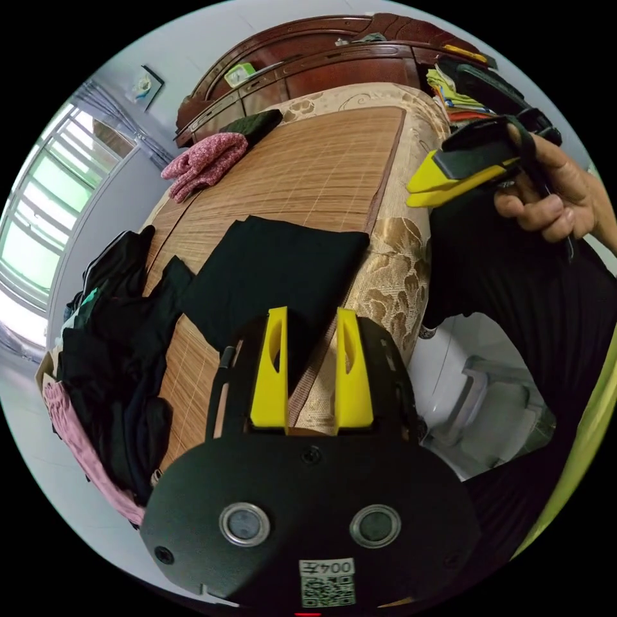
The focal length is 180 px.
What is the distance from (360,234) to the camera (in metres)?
0.243

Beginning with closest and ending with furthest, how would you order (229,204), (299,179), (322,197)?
(322,197) < (299,179) < (229,204)

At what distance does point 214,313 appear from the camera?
0.947 ft

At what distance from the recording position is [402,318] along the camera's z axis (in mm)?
246

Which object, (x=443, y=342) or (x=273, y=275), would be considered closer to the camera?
(x=273, y=275)

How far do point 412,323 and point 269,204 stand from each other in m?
0.409

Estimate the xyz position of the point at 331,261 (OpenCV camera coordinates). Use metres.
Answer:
(0.030, -0.072, 0.243)

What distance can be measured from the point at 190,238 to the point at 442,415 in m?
1.245

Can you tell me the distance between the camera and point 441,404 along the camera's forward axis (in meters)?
0.631

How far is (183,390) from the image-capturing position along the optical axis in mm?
319

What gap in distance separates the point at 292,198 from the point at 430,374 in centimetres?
87.0

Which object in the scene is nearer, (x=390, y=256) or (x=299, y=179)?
(x=390, y=256)

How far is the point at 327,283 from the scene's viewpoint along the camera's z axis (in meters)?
0.235

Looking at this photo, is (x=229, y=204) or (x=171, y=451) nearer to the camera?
(x=171, y=451)

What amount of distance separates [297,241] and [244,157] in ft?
2.575

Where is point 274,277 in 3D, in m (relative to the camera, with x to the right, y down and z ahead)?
(-0.053, -0.054, 0.267)

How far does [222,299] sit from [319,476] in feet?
0.995

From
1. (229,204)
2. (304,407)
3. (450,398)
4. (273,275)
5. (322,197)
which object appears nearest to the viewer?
(304,407)

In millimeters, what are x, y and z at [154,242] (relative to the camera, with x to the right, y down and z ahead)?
(-836, -384, 714)

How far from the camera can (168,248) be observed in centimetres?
57.8

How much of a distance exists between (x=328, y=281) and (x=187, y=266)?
1.501ft

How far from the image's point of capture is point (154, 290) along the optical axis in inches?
17.78

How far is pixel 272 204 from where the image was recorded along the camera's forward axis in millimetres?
387
